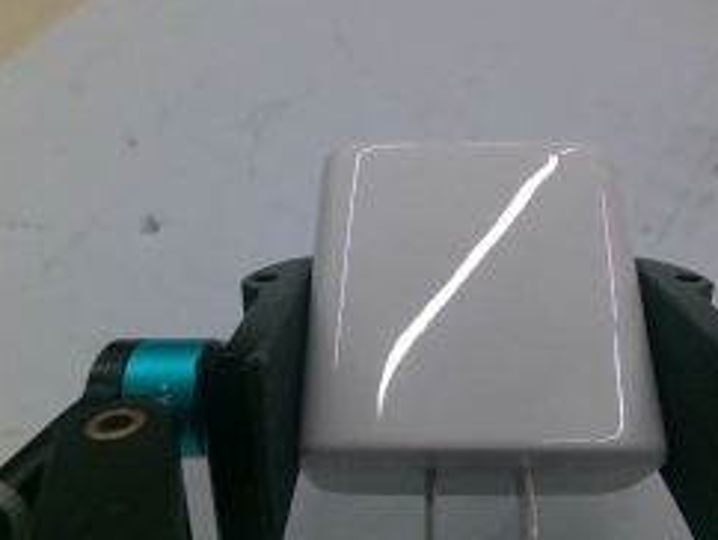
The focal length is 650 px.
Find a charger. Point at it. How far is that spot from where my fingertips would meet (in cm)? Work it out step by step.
Where the fingertips would meet: pixel (467, 345), depth ≈ 11.4 cm
Charger: pixel (479, 390), depth ≈ 8.6 cm
Forward = object depth - fingertip depth = 8.6 - 11.4 = -2.8 cm
Right of the fingertips ≈ -0.1 cm
Down from the fingertips ≈ 0.4 cm
Distance = √(forward² + right² + down²) = √((-2.8)² + (-0.1)² + 0.4²) = 2.8 cm
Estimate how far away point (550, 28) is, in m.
0.20
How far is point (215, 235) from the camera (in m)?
0.17
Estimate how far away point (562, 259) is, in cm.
9.6
